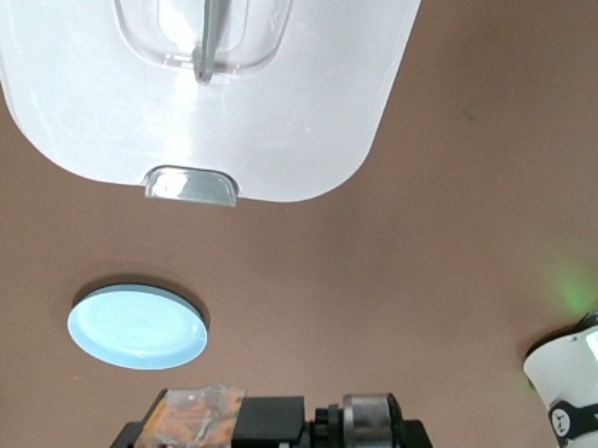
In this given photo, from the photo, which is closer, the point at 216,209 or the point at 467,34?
the point at 467,34

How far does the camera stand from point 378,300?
75.0 centimetres

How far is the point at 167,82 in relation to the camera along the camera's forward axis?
342 mm

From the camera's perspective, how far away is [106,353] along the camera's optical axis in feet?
2.617

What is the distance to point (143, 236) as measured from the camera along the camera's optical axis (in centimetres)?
64.9

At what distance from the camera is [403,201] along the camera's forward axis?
0.622 m

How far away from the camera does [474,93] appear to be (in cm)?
52.5

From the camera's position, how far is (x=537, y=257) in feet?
2.284

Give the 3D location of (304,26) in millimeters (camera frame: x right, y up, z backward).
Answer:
(3, 114, -321)

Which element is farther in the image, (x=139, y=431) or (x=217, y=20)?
(x=217, y=20)

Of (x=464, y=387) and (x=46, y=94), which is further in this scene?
(x=464, y=387)

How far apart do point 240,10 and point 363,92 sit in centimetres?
9.0

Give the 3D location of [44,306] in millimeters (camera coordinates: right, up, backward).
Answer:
(-338, -110, -736)

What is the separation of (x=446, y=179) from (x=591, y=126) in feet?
0.502

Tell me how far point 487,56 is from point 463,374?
1.888ft

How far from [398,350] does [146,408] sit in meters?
0.447

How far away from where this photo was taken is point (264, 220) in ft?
2.088

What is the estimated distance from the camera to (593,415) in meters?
0.721

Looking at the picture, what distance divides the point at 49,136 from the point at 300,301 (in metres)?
0.444

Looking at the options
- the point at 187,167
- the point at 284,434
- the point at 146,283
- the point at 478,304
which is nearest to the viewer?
the point at 284,434

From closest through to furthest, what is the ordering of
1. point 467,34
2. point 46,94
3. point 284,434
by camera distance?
point 284,434, point 46,94, point 467,34

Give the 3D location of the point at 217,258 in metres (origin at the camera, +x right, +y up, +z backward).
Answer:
(-0.100, -0.043, -0.682)

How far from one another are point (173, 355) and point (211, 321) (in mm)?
94
